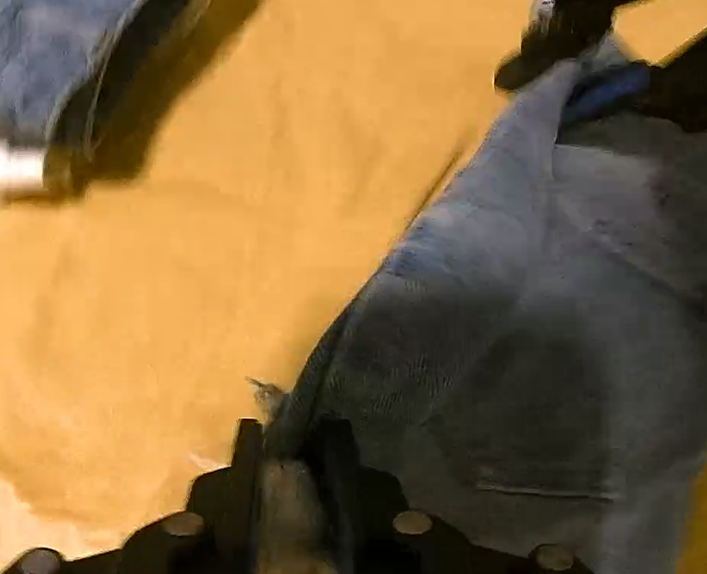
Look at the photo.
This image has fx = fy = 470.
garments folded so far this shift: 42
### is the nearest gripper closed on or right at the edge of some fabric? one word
yes

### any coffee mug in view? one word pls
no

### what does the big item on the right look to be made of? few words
denim or similar woven fabric

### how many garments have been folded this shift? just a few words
42 garments

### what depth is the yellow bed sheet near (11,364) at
19.2 centimeters

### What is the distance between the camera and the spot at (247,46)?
27.8 centimeters

